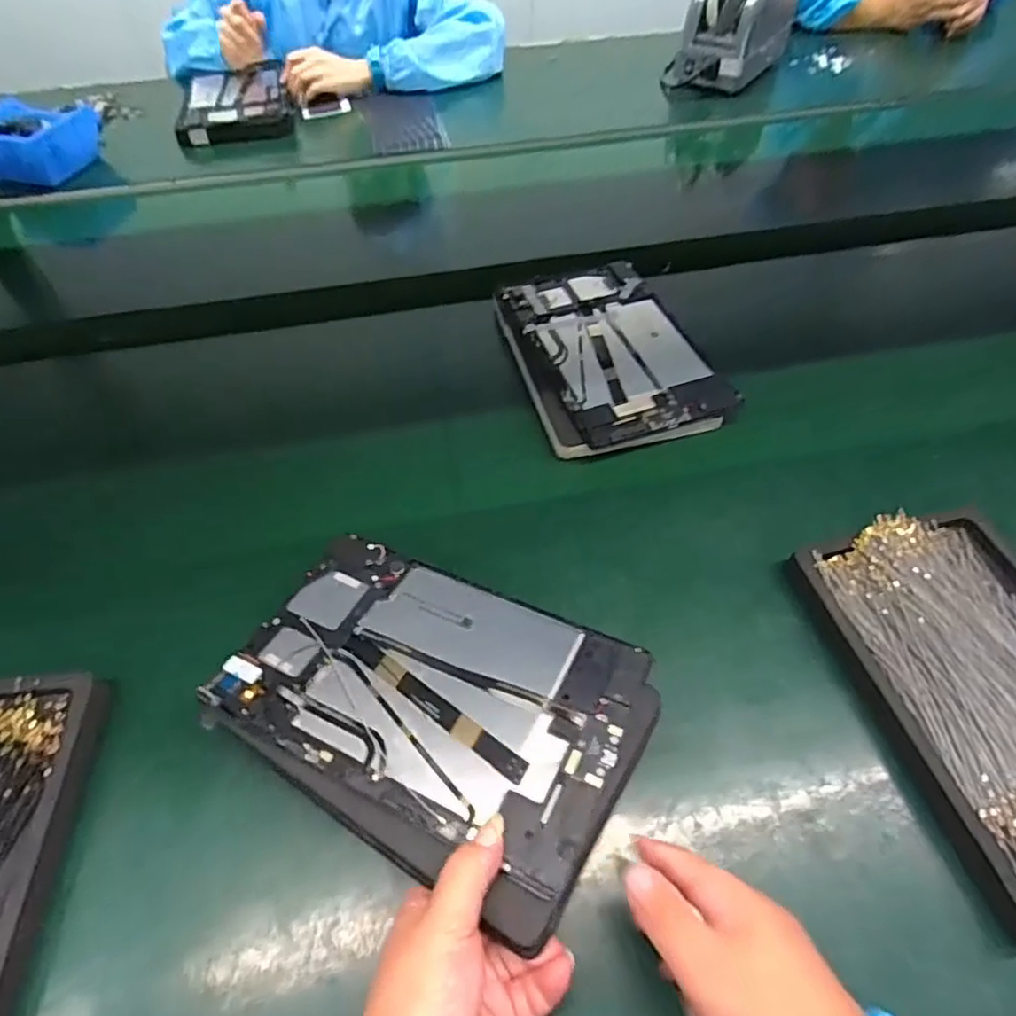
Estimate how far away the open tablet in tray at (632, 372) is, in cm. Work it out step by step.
Opposite edges: (544, 431), (734, 387)
Physical size ≈ 19.1 cm
Apparent size = sqrt((734 - 544)^2 + (431 - 387)^2) = 195 px
Focal length ≈ 630 px
Depth = focal length * physical size / apparent size = 630 * 19.1 / 195 = 61.7 cm
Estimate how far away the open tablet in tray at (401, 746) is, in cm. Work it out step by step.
Opposite edges: (228, 655), (568, 904)
Physical size ≈ 25.4 cm
Apparent size = sqrt((568 - 228)^2 + (904 - 655)^2) = 421 px
Depth = focal length * physical size / apparent size = 630 * 25.4 / 421 = 38.0 cm
